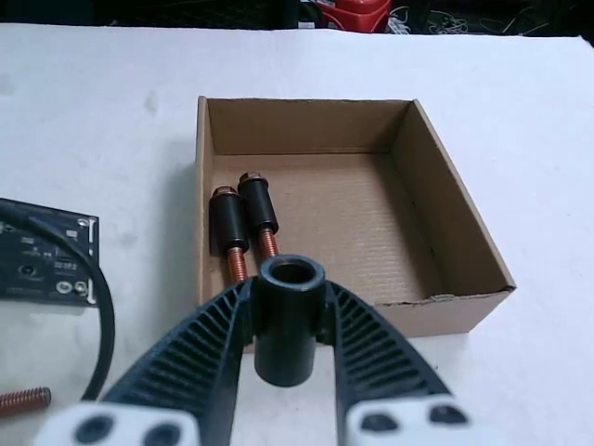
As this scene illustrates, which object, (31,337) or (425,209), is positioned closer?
(31,337)

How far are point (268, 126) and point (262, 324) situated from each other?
0.188 metres

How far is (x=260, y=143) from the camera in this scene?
30.1cm

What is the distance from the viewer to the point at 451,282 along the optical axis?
251mm

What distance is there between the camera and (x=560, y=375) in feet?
0.757

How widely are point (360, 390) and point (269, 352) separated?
0.054 meters

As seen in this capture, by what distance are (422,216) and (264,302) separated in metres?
0.185

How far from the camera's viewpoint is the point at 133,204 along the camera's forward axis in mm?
273

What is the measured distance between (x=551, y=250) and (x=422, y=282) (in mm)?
101

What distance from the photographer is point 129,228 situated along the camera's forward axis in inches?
10.32

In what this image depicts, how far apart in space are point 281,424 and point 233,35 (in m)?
0.356

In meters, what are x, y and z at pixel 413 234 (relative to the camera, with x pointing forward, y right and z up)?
(0.280, 0.072, -0.008)

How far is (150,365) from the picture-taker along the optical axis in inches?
3.56

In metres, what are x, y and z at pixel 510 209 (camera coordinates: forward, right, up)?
(0.306, 0.149, 0.010)

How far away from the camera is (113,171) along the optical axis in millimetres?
289

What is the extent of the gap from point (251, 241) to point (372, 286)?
0.080m

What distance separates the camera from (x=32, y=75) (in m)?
0.344

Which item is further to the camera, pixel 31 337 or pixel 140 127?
pixel 140 127

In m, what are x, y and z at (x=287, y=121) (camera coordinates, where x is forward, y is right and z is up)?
(0.287, -0.012, 0.070)

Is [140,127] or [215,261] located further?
[140,127]

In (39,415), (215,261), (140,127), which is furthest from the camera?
(140,127)

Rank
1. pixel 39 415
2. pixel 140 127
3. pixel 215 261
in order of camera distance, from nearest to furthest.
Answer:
pixel 39 415
pixel 215 261
pixel 140 127

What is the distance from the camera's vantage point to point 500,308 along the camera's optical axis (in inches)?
9.97
